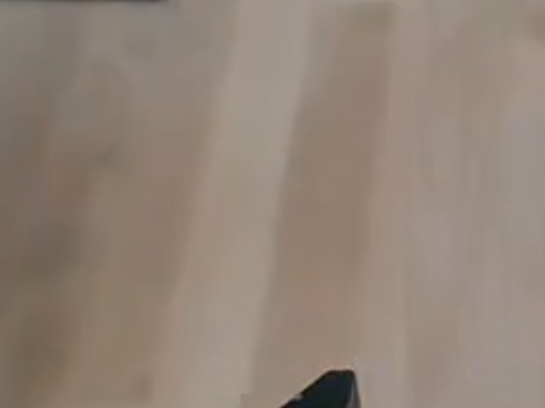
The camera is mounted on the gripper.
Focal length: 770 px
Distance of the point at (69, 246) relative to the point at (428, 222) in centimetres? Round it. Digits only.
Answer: 19
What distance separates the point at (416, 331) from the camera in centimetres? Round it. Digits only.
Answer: 36
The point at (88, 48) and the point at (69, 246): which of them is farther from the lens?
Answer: point at (88, 48)
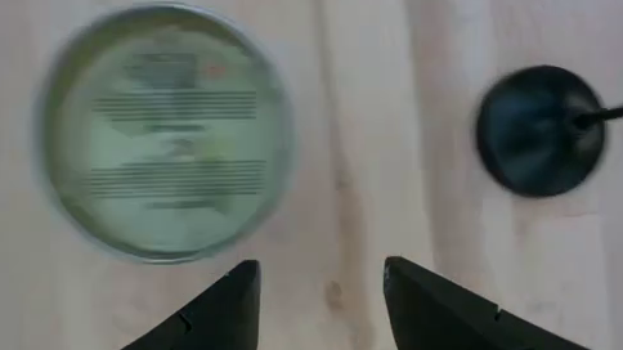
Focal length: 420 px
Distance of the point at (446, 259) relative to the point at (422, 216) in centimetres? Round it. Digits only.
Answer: 2
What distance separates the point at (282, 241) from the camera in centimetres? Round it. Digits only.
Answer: 18
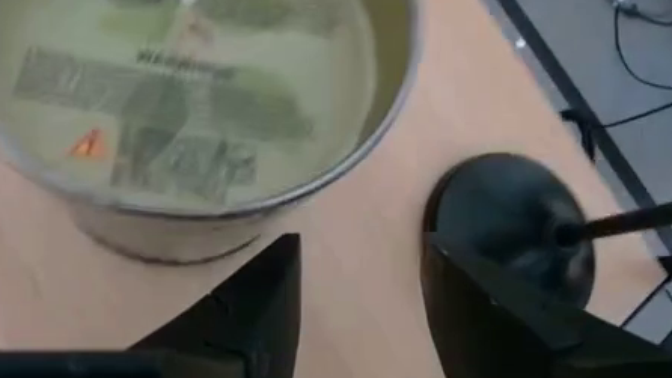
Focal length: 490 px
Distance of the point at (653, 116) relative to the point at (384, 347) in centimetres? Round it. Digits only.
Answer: 180
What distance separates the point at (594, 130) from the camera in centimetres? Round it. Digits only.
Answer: 153
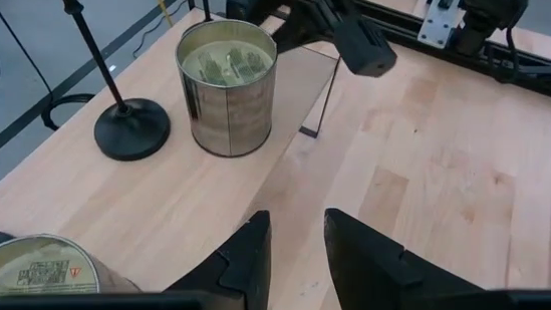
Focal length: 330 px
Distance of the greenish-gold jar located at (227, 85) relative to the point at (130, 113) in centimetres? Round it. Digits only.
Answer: 11
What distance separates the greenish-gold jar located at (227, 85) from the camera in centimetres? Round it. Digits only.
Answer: 23
